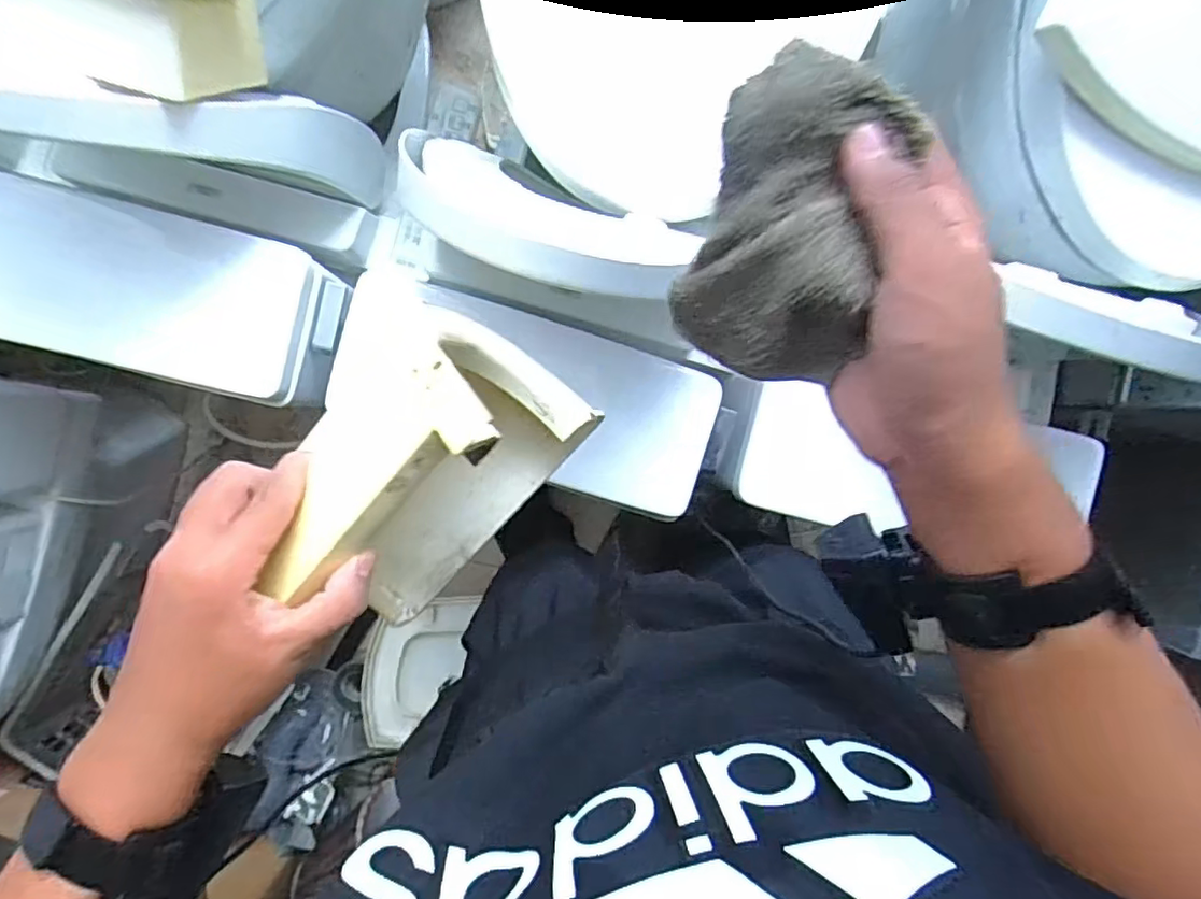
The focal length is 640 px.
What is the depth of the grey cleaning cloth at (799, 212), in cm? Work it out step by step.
Edge pixels: (852, 59), (745, 375)
Physical size: about 14.7 cm
Size in the image = sqrt((852 - 745)^2 + (375 - 59)^2) = 334 px
Depth = focal length * physical size / size in the image = 640 * 14.7 / 334 = 28.2 cm
